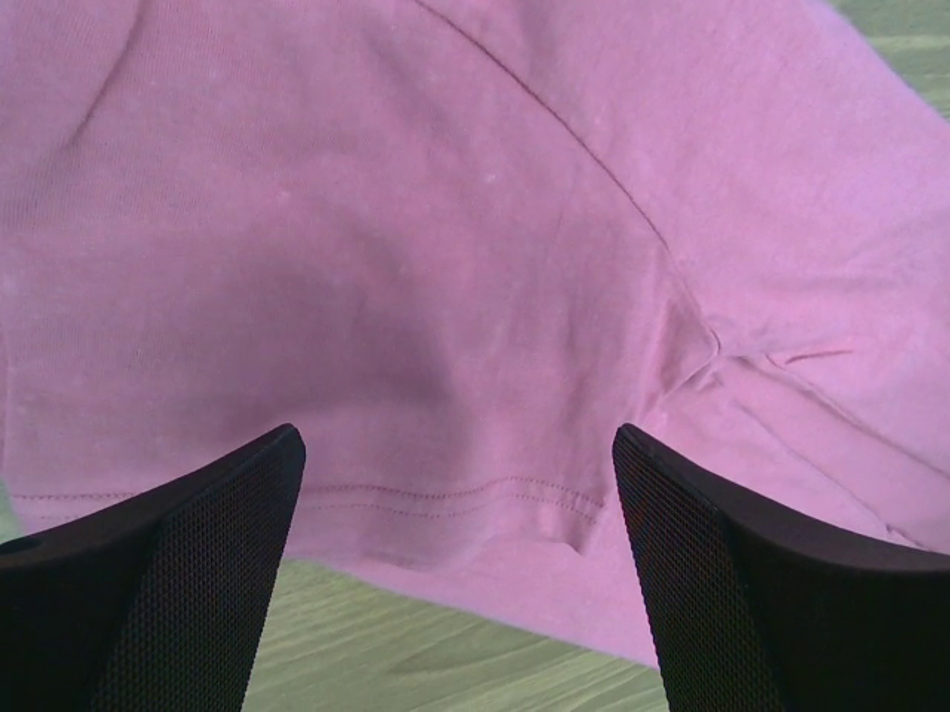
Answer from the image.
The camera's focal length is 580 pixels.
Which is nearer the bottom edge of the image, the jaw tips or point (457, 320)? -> the jaw tips
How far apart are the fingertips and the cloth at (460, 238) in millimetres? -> 65 mm
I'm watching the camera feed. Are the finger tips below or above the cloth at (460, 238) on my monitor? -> below
